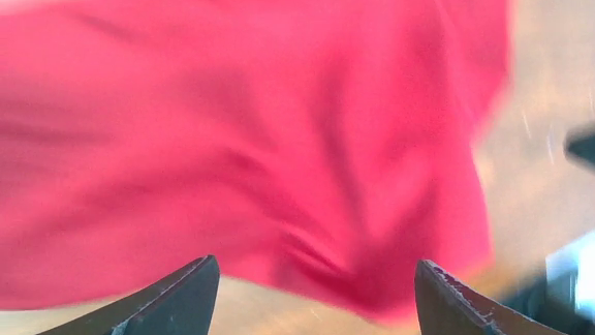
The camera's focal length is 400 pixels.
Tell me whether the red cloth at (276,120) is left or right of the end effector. Left.
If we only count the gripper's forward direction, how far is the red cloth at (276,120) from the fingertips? ~14.1 cm.
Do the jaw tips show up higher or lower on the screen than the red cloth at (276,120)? Lower.
